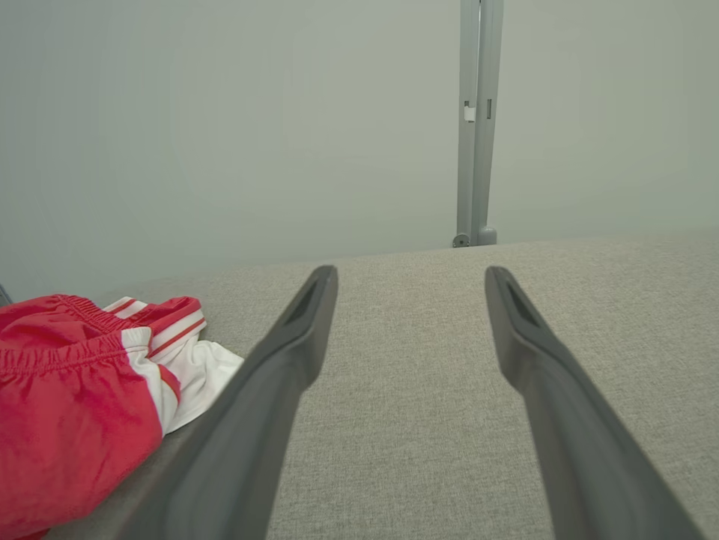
Give me the depth of point [651, 205]. (in centimetres)
Answer: Maybe 72.7 cm.
distance from camera to point [42, 36]? (in centimetres)
Answer: About 57.7 cm.
Tell me how far into the scene point [484, 141] sits, measured from the camera. (in centimetres)
Answer: It's about 67.0 cm away.
Give me the depth of point [711, 452]. (in centimetres)
Answer: Point [711, 452] sits about 19.0 cm away.
Give me the range from the camera to point [355, 120]. (in centimetres)
Answer: I'd estimate 64.3 cm.
